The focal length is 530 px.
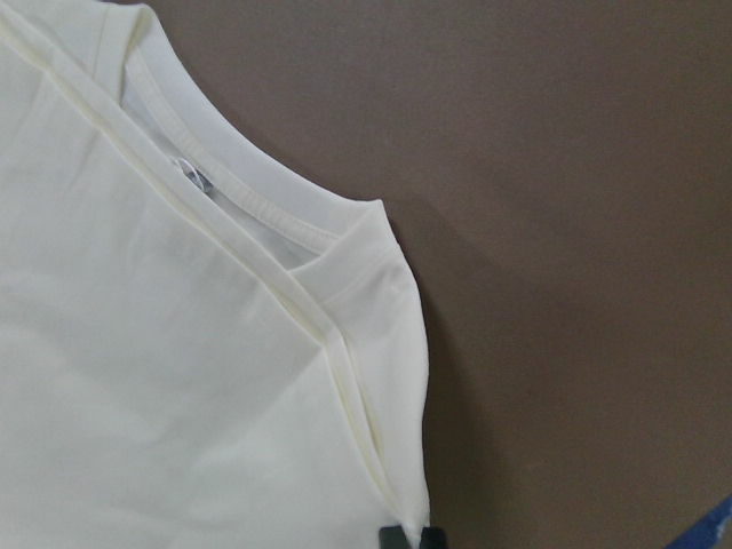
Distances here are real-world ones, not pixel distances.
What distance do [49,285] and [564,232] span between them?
0.249 metres

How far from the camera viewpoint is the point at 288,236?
243 mm

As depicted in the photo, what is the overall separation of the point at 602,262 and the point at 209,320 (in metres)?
0.172

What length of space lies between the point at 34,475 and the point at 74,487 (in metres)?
0.025

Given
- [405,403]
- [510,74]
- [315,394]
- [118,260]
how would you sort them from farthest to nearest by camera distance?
[118,260] → [510,74] → [315,394] → [405,403]

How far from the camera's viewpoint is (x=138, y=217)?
9.91 inches

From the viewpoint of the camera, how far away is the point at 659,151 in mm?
212

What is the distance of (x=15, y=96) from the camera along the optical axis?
0.917 ft

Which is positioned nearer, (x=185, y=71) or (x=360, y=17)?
(x=360, y=17)

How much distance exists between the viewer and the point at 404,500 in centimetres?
16.3

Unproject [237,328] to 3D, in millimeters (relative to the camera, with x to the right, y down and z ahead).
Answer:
(-59, 25, 238)

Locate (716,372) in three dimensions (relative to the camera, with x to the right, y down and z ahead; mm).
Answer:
(135, 38, 204)

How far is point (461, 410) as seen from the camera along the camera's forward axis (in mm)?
227

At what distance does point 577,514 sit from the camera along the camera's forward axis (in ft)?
0.701

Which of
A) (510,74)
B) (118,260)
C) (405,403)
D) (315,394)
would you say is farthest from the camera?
(118,260)

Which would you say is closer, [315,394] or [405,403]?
[405,403]

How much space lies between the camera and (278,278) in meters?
0.234

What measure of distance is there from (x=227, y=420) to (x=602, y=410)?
0.527 feet

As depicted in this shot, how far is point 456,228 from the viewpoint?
230mm

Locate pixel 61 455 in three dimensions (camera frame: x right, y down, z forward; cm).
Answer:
(-15.5, 9.3, 26.7)

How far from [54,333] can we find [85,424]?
0.161ft

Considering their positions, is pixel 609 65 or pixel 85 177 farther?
pixel 85 177

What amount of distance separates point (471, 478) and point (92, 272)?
204 millimetres
